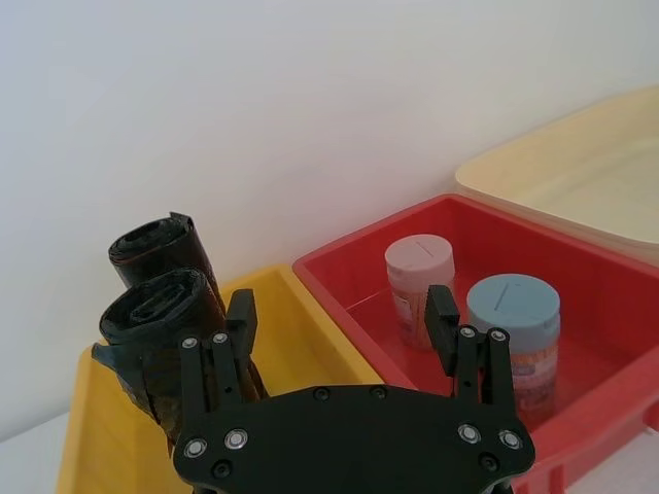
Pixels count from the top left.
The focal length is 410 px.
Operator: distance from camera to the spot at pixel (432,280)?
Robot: 27.6 cm.
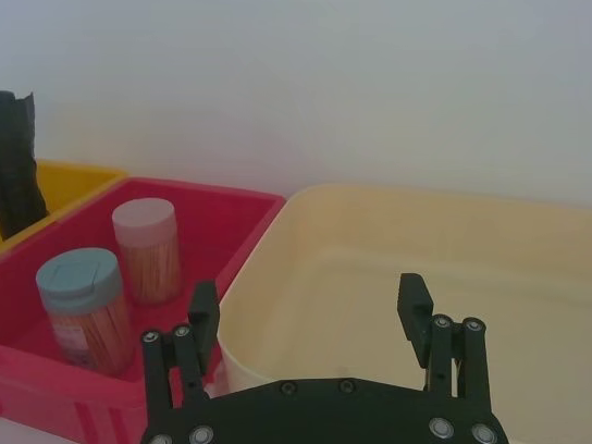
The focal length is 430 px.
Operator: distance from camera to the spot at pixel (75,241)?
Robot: 37.3 cm.
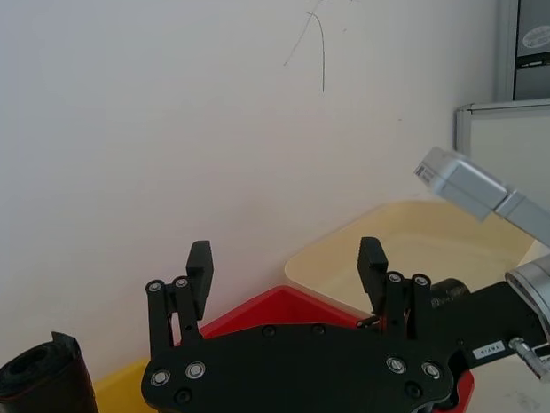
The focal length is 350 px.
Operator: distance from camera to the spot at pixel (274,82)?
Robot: 44.1 cm.
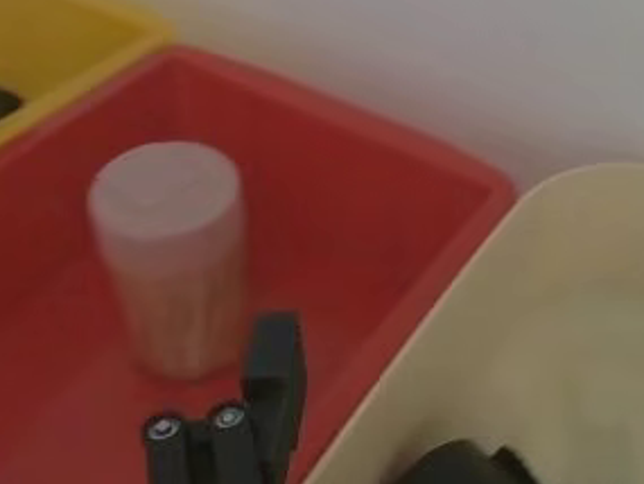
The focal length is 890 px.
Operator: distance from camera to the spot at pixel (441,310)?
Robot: 27.8 cm.
